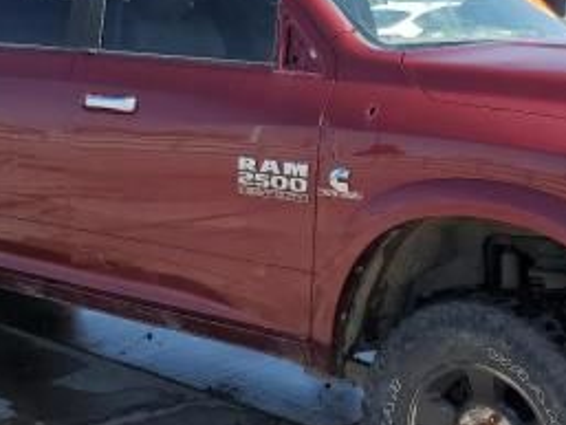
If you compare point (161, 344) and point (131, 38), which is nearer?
point (131, 38)

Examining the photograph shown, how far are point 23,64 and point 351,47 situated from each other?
1.53 m

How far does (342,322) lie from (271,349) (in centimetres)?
32

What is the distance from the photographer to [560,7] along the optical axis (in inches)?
572

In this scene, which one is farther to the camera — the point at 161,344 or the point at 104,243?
the point at 161,344

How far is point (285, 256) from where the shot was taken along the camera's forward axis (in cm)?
357

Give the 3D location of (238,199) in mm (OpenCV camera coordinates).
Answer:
(-141, -44, 3649)

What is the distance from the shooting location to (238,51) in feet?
12.3

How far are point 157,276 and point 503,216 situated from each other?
1.42 metres

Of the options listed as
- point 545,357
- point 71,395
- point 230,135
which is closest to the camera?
point 545,357

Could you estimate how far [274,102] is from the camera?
11.7 ft

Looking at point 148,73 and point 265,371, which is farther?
point 265,371

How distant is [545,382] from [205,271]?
49.4 inches

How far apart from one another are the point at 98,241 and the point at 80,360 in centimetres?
147

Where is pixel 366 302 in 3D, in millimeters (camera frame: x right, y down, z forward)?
(260, 278, 3542)

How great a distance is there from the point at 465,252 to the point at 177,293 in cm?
103

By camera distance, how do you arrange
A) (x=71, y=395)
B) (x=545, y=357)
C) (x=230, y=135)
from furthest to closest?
1. (x=71, y=395)
2. (x=230, y=135)
3. (x=545, y=357)

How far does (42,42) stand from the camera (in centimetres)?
440

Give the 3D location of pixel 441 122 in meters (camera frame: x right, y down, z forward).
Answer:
(0.45, -0.26, 3.18)

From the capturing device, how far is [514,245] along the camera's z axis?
10.9 ft

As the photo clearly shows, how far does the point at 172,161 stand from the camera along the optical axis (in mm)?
3821

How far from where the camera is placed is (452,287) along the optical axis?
3.59m

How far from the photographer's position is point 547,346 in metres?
3.06
